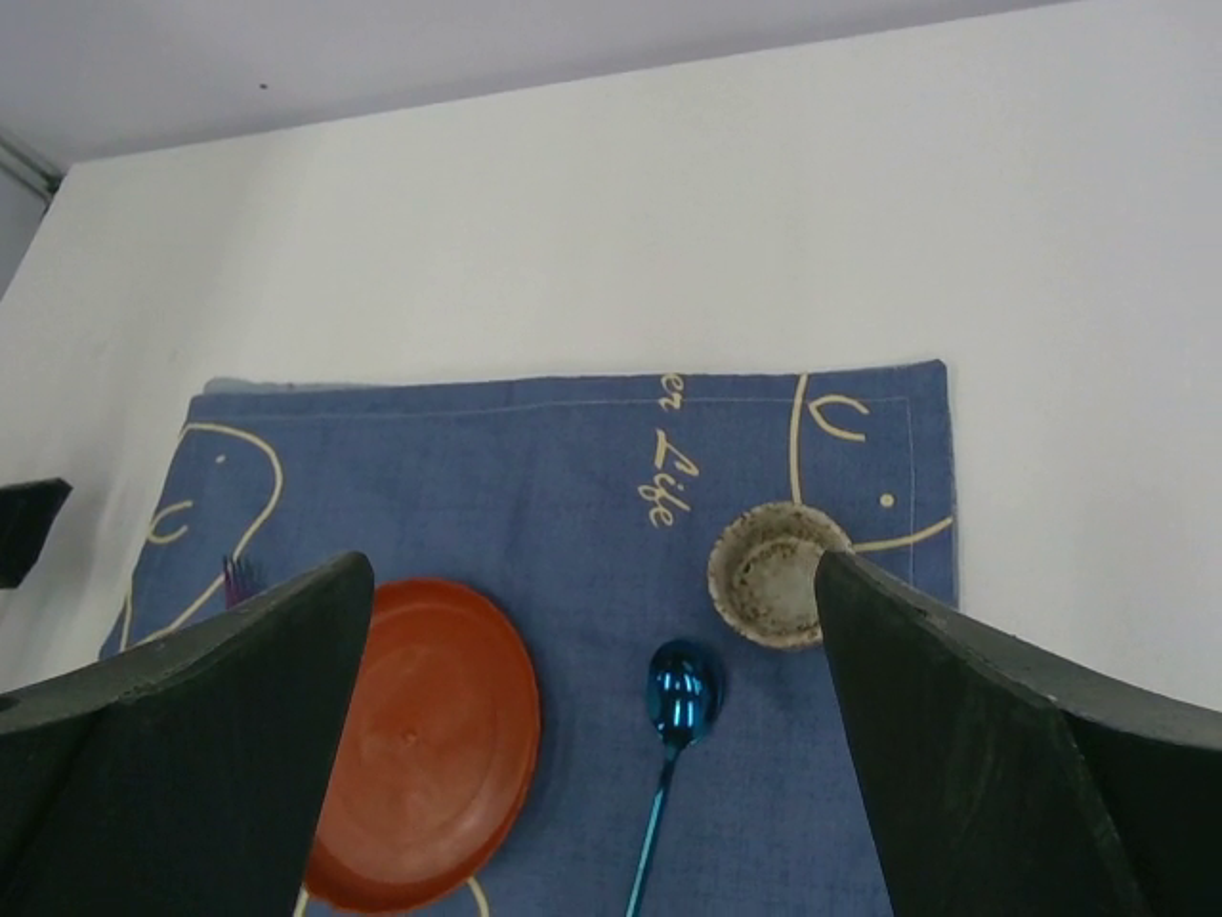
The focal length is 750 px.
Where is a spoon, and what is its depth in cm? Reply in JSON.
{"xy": [684, 692], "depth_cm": 36.4}
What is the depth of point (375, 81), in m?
0.662
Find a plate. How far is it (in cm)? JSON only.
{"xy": [440, 746], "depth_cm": 41.3}
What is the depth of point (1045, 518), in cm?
37.5
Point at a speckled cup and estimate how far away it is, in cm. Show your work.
Pixel: (766, 554)
Opposite edges: (752, 641), (795, 504)
Size in pixels = √((795 − 752)² + (641 − 504)²) = 144 px
True size ≈ 7.1 cm
Depth = focal length × true size ÷ size in pixels = 750 × 7.1 ÷ 144 = 37.0 cm
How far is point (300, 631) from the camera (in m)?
0.114
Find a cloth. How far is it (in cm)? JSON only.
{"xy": [520, 491], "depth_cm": 46.5}
